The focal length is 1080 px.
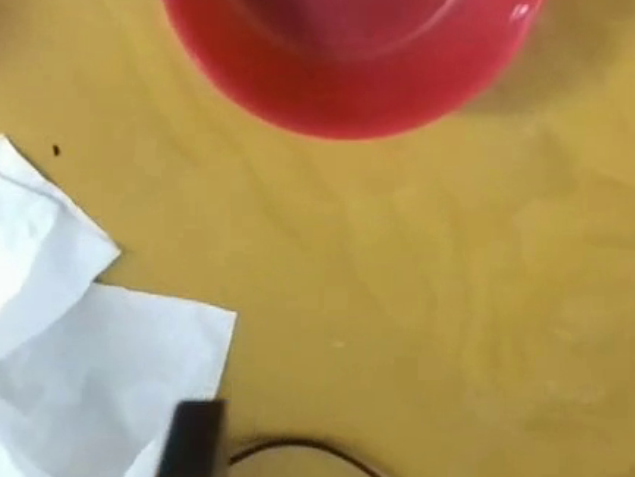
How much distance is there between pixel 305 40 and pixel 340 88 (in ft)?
0.083

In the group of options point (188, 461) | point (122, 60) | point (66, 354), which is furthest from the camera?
point (66, 354)

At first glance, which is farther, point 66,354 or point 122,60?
point 66,354

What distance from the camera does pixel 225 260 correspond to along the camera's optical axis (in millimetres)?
433

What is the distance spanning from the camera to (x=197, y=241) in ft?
1.404

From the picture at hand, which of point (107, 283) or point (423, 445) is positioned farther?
point (423, 445)

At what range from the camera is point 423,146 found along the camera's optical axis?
0.415 m

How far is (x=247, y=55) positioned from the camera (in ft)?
1.204

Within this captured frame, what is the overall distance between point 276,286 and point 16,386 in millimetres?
110

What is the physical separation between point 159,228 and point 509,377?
164 mm

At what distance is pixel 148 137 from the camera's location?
0.409 meters

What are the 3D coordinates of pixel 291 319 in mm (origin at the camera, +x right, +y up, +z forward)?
(-11, -34, 446)

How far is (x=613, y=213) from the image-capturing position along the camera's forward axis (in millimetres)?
431

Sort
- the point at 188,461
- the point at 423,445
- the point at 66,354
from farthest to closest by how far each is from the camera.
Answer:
the point at 423,445 → the point at 66,354 → the point at 188,461

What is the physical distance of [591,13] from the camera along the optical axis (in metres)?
0.396

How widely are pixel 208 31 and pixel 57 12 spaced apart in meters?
0.067

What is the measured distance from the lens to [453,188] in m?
0.424

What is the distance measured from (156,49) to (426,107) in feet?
0.343

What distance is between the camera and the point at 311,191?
1.383 feet

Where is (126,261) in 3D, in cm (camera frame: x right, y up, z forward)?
(-7.6, -1.0, 43.1)

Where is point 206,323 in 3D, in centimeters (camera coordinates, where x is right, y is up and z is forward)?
(-4.6, -3.5, 44.3)

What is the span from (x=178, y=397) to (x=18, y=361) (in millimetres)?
67
